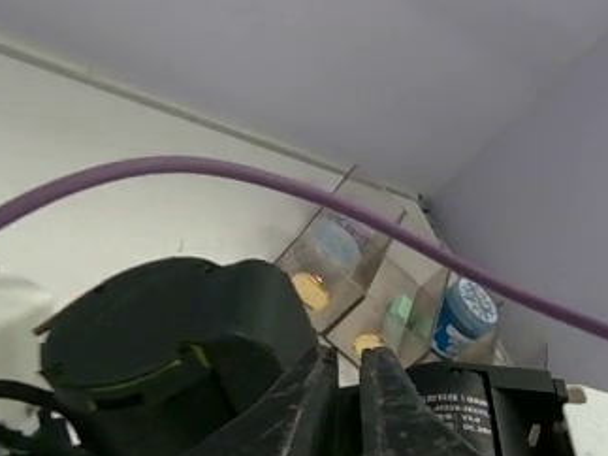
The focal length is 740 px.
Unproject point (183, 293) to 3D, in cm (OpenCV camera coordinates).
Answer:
(-3.3, 1.8, 20.8)

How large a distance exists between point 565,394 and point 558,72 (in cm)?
82.5

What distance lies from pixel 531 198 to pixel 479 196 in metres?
0.089

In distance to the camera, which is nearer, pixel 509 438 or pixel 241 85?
pixel 509 438

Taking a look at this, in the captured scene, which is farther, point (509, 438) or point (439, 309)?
point (439, 309)

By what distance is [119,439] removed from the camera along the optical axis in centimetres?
19.6

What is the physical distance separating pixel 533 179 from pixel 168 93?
494mm

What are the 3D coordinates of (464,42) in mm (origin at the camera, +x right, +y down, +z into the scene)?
(194, -223, 890)

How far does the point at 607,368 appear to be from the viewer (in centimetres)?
85.0

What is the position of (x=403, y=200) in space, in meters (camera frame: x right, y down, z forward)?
(0.142, -0.038, 1.036)

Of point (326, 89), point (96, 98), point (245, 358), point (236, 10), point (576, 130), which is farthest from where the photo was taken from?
point (576, 130)

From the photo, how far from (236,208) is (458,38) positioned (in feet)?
1.166

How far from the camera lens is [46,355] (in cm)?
20.3

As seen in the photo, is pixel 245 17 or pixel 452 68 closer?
pixel 245 17

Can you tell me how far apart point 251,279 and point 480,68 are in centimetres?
79.5

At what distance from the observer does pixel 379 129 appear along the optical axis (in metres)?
0.959

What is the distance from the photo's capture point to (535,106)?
1.008 m

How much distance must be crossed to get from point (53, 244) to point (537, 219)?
64.8 cm

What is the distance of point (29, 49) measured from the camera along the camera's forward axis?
0.698 m

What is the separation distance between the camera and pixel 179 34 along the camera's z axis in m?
0.757

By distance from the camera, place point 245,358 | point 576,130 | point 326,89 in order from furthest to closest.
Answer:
point 576,130 → point 326,89 → point 245,358

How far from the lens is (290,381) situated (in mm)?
120

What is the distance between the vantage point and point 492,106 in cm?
99.4
